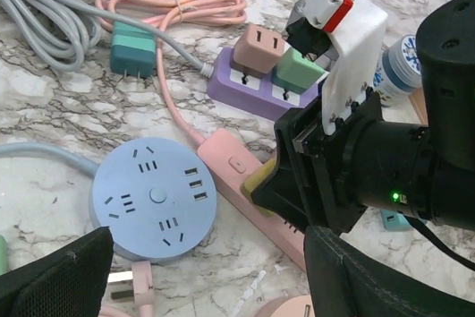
<question>Is the blue round socket hub under 16 centimeters across?</question>
<answer>Yes.</answer>
<question>Using the pink power strip near (230, 161) as the anchor, say whether the blue round socket hub is right or left of it in the image.</question>
<answer>Left.</answer>
<question>On screen, must the purple power strip near (253, 100) move down or up to reach the blue round socket hub?</question>
<answer>Down.</answer>
<question>As the frame is displayed, does the purple power strip near (253, 100) sit down or up from the pink power strip near (230, 161)?</question>
<answer>Up.</answer>
